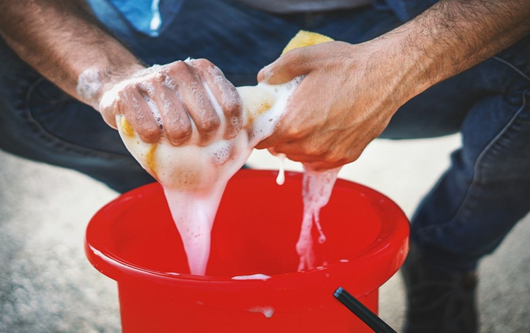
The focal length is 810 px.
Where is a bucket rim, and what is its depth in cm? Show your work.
Pixel: (368, 256)
Edge pixels: (84, 246), (407, 241)
Apparent span = √((407 - 84)² + (246 - 241)²) = 323 px
Physical span ≈ 27.8 cm
Depth = focal length · physical span / apparent span = 810 · 27.8 / 323 = 69.7 cm
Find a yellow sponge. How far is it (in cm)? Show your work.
Pixel: (305, 40)
Edge pixels: (283, 49), (332, 38)
Apparent span = √((332 - 283)² + (49 - 38)²) = 50 px
Physical span ≈ 4.9 cm
Depth = focal length · physical span / apparent span = 810 · 4.9 / 50 = 79.4 cm
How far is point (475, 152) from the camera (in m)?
0.891
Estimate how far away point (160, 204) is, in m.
0.848
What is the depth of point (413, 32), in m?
0.749
